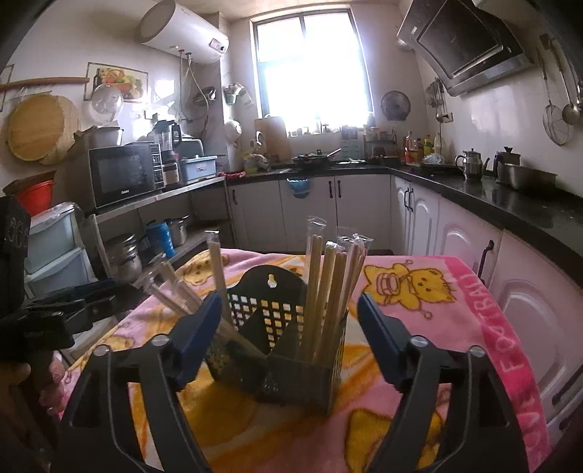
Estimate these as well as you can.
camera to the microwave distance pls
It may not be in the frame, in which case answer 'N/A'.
80 centimeters
